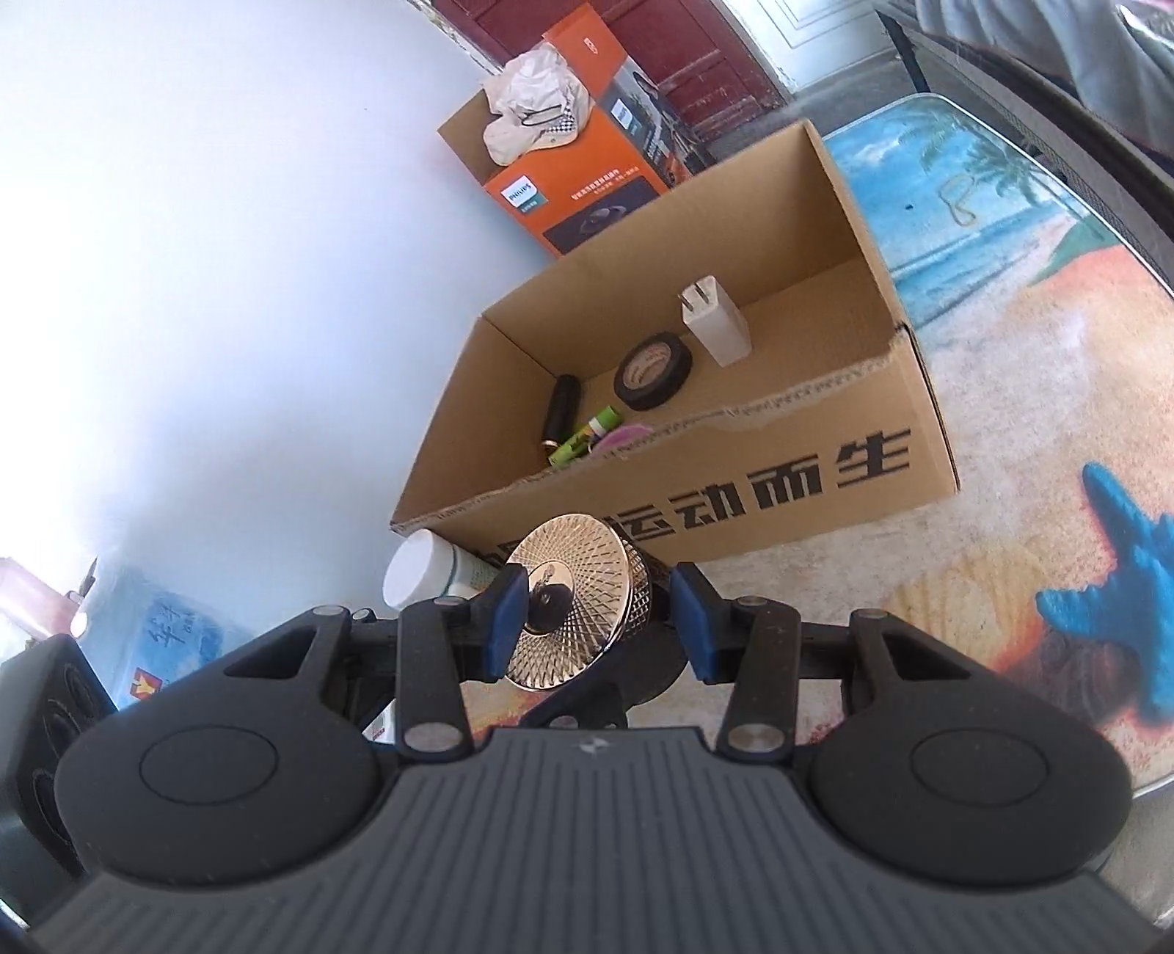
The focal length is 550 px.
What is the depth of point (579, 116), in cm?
109.4
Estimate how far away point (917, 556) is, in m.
0.213
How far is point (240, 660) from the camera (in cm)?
6.3
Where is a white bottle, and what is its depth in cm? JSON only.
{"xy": [419, 577], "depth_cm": 28.0}
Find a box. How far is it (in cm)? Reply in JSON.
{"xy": [734, 500], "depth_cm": 23.7}
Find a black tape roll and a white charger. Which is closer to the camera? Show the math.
Black tape roll: at (654, 371), depth ≈ 41.6 cm
White charger: at (716, 320), depth ≈ 34.6 cm
Compare the depths: 34.6 < 41.6
Answer: white charger
